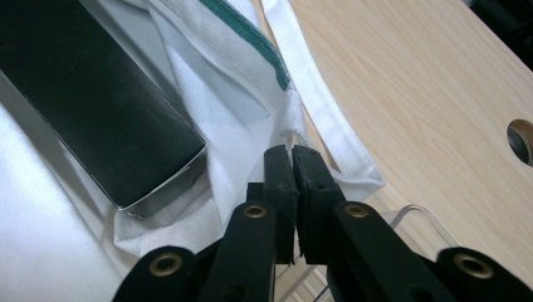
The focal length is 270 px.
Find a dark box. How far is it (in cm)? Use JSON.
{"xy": [117, 123], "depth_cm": 12.7}
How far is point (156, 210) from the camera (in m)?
0.15
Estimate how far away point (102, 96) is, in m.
0.13
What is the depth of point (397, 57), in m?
0.26
